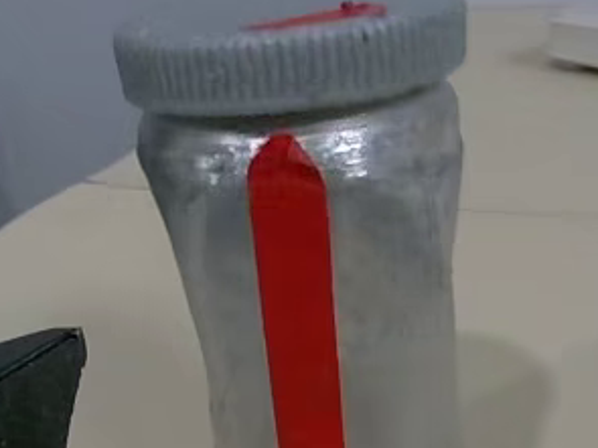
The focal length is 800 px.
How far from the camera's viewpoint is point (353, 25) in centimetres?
10.3

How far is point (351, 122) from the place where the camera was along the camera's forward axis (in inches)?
4.16

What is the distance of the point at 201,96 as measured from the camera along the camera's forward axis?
10.4 centimetres

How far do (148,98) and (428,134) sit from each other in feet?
0.125

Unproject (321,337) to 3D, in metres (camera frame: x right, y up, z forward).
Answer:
(0.003, -0.016, 0.114)

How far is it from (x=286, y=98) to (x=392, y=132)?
15mm

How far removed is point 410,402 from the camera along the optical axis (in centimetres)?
12.4

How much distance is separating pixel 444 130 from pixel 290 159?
2.4 cm

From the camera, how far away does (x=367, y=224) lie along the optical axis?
0.356ft

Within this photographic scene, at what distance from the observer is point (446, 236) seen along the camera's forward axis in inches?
4.73

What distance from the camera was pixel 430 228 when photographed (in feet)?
0.377

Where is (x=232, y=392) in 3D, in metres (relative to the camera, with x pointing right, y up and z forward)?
(-0.011, -0.027, 0.124)

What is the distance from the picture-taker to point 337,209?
0.107 meters

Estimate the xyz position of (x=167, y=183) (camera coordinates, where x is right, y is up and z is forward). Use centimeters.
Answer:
(-1.8, 0.5, 11.2)

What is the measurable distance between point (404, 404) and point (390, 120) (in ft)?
0.147

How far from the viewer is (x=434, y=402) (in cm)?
12.8

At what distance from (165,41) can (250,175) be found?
0.020 meters
